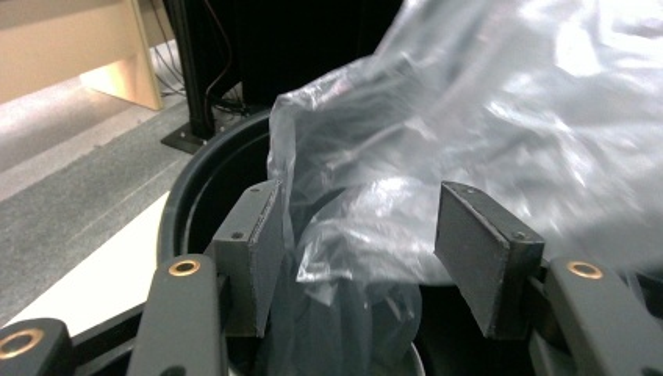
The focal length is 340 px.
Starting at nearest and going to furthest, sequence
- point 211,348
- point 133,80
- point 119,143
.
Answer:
1. point 211,348
2. point 119,143
3. point 133,80

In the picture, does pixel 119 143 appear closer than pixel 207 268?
No

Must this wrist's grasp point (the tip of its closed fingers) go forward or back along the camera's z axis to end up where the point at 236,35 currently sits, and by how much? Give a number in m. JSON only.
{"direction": "forward", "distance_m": 1.352}

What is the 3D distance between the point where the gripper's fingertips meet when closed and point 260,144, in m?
0.156

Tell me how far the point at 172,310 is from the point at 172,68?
2.275 meters

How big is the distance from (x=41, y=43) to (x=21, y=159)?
0.544 m

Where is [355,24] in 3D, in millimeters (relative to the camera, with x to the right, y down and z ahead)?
(88, -590, 1221)

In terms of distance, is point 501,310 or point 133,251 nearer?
point 501,310

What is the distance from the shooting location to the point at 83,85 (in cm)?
203.5

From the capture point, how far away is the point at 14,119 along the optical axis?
1.723 m

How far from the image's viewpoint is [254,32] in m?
1.403

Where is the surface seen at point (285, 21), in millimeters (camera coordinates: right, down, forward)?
(-179, -651, 1321)

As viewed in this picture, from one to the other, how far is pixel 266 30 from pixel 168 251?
140.3 cm

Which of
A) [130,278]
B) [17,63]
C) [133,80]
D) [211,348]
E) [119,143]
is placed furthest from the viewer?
[133,80]

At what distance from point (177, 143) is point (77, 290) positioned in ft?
4.525

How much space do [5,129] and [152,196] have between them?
0.948m

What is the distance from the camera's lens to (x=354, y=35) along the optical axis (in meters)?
1.245

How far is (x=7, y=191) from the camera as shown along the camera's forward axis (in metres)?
1.366

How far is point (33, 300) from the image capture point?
1.052 m

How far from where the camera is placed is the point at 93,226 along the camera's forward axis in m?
1.278

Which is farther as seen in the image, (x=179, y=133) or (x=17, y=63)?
(x=179, y=133)

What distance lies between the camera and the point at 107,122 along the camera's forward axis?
70.23 inches

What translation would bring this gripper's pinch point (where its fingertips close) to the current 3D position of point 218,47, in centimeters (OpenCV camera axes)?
(-51.9, -63.8, 140.8)

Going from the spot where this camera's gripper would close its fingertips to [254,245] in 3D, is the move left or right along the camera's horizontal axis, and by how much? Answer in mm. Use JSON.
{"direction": "left", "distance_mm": 25}

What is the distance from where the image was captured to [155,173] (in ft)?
5.001

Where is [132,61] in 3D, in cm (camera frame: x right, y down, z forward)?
(-106.1, -67.1, 179.4)

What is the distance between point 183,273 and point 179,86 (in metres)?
2.303
